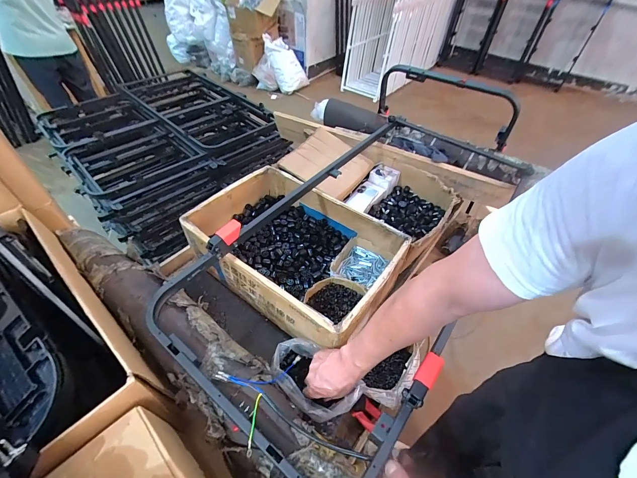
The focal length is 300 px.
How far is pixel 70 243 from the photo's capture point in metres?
0.704

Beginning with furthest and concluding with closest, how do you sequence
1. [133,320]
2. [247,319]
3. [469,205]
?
1. [469,205]
2. [247,319]
3. [133,320]

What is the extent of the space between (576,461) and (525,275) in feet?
0.540

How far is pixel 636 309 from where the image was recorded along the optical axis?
0.723 feet

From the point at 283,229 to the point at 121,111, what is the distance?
2097 millimetres

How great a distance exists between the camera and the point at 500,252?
32.1 cm

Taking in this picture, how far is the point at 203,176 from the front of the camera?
60.11 inches

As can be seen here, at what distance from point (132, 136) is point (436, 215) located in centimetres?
166.6

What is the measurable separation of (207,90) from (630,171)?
2566 mm

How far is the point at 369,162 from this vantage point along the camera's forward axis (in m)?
1.105

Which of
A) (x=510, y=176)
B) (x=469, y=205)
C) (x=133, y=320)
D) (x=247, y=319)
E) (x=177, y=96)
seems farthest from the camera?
(x=177, y=96)

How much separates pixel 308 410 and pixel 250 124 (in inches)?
76.08

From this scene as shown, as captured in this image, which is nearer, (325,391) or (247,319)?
(325,391)

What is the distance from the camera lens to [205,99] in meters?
2.302

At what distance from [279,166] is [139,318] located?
650mm

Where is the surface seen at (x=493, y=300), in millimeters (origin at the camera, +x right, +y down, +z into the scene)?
(211, 74, 362)

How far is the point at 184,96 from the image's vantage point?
2323 mm

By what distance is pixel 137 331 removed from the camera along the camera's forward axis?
57.4 cm

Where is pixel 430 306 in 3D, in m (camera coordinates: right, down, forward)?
(0.160, 0.096, 0.426)

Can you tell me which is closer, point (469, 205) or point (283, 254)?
point (283, 254)

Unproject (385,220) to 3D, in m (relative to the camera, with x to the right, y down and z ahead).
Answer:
(0.228, -0.062, 1.014)

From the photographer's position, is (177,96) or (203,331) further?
(177,96)

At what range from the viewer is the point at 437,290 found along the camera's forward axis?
411 mm
